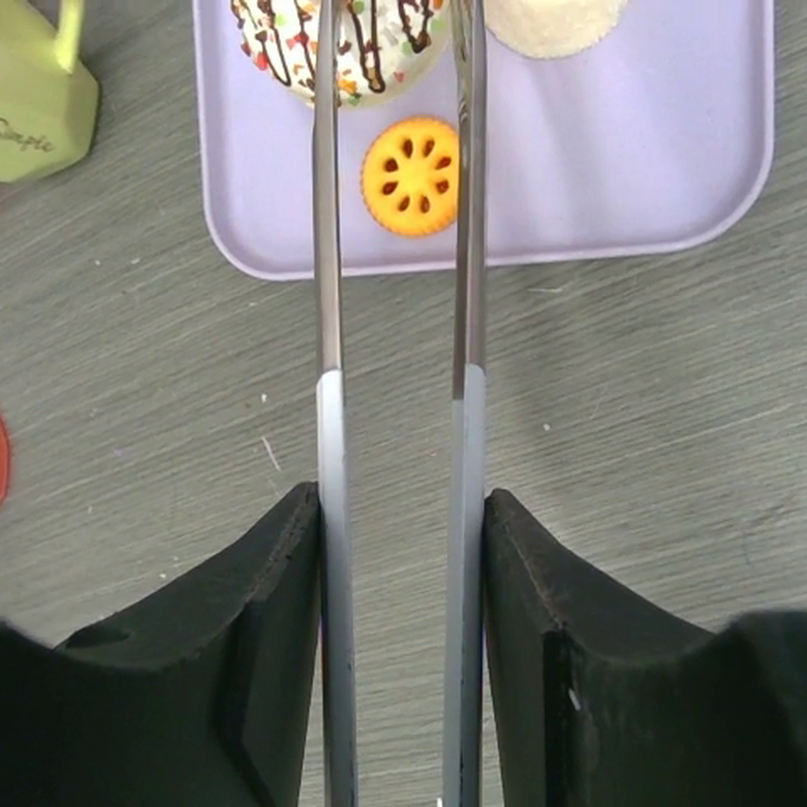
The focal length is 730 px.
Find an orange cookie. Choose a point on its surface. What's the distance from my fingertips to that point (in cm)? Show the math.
Where the fingertips would meet: pixel (400, 501), depth ≈ 14.9 cm
Orange cookie: pixel (411, 160), depth ≈ 28.4 cm
Forward = object depth - fingertip depth = 28.4 - 14.9 = 13.5 cm
Right of the fingertips ≈ 0.2 cm
Down from the fingertips ≈ -11.6 cm
Total distance = sqrt(forward^2 + right^2 + down^2) = sqrt(13.5^2 + 0.2^2 + (-11.6)^2) = 17.8 cm
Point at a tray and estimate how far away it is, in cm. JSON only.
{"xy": [629, 125], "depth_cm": 26.6}
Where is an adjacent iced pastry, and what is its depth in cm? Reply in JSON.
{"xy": [390, 37], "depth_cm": 19.8}
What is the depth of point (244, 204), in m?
0.314
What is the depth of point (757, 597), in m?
0.269
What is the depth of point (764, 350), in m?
0.262
